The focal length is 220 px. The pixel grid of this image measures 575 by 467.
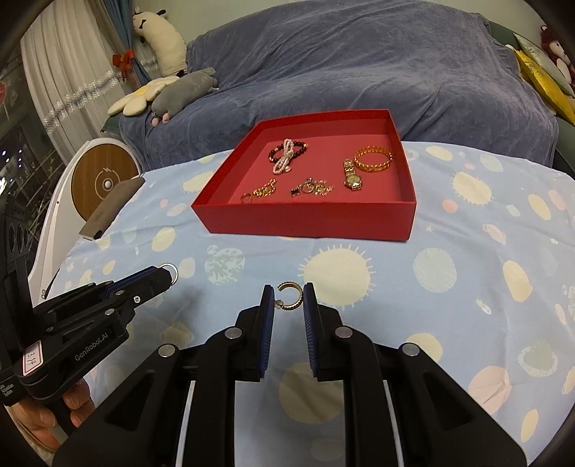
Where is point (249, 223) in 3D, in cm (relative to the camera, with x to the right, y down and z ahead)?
(-4.1, -1.0, 23.8)

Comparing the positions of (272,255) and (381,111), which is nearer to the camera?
(272,255)

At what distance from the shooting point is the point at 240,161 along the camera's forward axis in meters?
0.333

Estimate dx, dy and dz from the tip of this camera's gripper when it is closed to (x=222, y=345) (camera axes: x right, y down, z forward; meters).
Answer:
(-0.025, 0.004, -0.058)

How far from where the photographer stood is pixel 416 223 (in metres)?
0.207

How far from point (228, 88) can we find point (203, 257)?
1126mm

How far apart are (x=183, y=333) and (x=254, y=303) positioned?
0.084 meters

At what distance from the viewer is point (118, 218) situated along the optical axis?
0.395m

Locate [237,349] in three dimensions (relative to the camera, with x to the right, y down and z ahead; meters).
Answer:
(-0.019, 0.044, 0.073)

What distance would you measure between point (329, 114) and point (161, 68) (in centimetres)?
180.1

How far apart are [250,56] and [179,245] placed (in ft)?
4.129

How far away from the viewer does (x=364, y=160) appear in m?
0.294

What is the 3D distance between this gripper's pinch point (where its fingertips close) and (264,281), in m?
0.084

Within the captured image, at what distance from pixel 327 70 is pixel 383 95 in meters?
0.350

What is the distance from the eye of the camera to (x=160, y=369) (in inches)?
2.10

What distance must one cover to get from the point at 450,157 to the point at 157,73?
80.80 inches

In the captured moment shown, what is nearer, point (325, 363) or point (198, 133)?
point (325, 363)

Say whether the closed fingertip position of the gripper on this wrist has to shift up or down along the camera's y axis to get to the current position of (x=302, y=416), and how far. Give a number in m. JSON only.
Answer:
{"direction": "down", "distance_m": 0.099}

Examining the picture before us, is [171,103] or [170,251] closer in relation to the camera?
[170,251]

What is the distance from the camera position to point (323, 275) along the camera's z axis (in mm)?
198

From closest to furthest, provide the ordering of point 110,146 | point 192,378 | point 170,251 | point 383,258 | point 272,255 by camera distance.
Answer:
point 192,378 < point 383,258 < point 272,255 < point 170,251 < point 110,146

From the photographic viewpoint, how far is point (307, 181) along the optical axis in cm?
29.0

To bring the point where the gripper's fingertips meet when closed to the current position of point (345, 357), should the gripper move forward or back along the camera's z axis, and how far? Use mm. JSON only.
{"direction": "back", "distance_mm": 61}

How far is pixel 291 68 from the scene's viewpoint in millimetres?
874

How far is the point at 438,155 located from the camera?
274 mm

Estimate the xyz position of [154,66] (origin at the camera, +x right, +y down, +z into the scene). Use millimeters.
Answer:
(-1135, -1418, 1214)

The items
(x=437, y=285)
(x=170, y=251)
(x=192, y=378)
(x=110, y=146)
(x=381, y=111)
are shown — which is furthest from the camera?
(x=110, y=146)
